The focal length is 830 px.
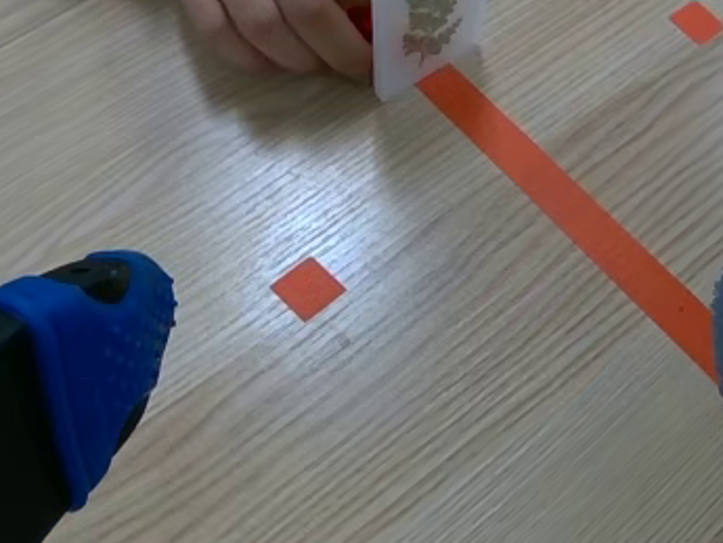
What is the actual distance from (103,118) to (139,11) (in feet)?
0.19

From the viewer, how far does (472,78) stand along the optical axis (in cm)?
34.2

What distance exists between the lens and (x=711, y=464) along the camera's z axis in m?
0.28

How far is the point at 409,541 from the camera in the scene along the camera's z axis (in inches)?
10.44

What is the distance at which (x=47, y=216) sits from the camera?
1.029ft

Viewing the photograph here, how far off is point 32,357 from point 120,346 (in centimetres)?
1.5

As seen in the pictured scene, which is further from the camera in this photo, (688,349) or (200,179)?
(200,179)

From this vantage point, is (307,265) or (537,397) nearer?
(537,397)

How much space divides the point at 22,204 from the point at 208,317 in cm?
8.8

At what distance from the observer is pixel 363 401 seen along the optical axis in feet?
0.93

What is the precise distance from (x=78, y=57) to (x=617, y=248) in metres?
0.23

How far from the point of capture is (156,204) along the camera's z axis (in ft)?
1.04

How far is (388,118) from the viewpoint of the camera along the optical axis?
1.095 ft

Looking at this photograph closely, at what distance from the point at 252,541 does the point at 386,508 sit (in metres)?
0.04

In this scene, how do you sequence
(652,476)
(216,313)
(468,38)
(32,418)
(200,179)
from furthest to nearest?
(468,38) → (200,179) → (216,313) → (652,476) → (32,418)

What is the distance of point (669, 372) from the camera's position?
290mm

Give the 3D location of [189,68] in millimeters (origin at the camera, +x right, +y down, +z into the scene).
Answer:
(-72, -85, 344)

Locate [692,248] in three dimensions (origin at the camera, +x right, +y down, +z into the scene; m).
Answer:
(0.126, -0.009, 0.311)

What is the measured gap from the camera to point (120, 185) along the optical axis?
31.9cm

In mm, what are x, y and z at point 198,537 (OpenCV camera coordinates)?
(-52, 85, 265)

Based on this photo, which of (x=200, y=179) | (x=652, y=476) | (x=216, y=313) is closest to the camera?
(x=652, y=476)

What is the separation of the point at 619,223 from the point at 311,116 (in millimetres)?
129
